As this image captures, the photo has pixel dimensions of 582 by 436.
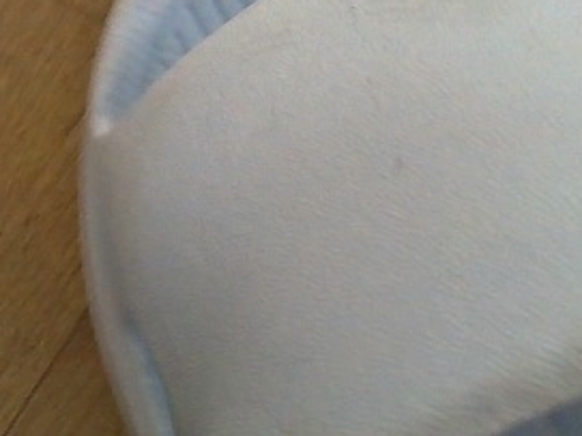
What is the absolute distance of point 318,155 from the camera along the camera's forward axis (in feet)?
0.288

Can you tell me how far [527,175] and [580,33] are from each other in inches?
0.70

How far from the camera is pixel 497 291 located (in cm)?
7.1

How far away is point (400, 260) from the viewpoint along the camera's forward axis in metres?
0.076

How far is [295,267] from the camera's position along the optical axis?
3.24 inches

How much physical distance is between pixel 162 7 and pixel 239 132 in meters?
0.084

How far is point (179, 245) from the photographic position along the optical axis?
0.320 feet

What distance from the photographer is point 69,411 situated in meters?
0.163

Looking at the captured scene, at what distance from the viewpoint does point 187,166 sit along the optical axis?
3.97 inches

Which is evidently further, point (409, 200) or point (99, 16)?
point (99, 16)

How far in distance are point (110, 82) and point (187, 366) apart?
0.307 ft

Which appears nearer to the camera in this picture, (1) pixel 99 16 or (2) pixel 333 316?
(2) pixel 333 316

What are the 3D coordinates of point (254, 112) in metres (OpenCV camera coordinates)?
(-0.004, -0.012, 0.096)

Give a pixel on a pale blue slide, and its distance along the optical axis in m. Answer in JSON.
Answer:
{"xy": [475, 179], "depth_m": 0.079}

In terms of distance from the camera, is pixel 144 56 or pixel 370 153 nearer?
pixel 370 153

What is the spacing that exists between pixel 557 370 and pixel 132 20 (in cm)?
13.0

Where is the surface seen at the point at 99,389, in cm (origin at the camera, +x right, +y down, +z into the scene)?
(-3.8, 3.4, 16.4)

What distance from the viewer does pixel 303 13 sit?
0.326ft
